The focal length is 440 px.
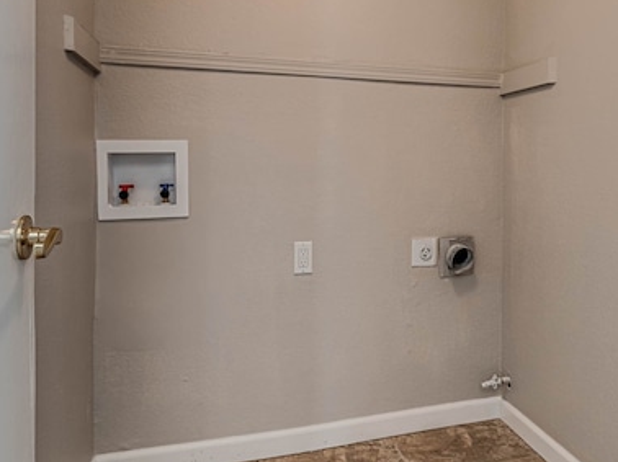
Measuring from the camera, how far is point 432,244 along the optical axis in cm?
189

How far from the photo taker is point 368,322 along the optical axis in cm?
190

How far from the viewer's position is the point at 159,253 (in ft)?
5.78

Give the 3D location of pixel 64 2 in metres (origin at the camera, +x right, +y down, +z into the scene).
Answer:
(-0.69, -0.67, 1.32)

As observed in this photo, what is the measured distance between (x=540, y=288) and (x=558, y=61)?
909 millimetres

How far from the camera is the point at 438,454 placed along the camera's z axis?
1.81 meters

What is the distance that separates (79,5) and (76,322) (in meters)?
1.01

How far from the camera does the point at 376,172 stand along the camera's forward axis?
1829mm

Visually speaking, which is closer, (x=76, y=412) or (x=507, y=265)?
(x=76, y=412)

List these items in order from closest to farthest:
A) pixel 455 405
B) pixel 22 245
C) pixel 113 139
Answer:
pixel 22 245 → pixel 113 139 → pixel 455 405

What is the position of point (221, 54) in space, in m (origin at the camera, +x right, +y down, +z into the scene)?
(-0.32, -0.68, 1.69)

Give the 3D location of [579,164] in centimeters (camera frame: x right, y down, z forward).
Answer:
(99, -24, 144)

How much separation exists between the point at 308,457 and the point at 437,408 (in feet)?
1.94

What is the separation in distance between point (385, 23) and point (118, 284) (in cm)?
146

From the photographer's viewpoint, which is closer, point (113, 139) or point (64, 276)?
point (64, 276)

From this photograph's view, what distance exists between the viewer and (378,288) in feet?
6.19

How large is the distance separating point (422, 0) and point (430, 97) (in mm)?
422

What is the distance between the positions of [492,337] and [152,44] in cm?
188

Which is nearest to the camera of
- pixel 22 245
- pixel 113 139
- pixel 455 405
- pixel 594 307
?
pixel 22 245

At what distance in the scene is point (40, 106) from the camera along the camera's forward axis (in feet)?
3.93

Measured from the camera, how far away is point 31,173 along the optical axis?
37.6 inches

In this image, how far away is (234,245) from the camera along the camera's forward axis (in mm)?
1791

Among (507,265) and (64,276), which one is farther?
(507,265)
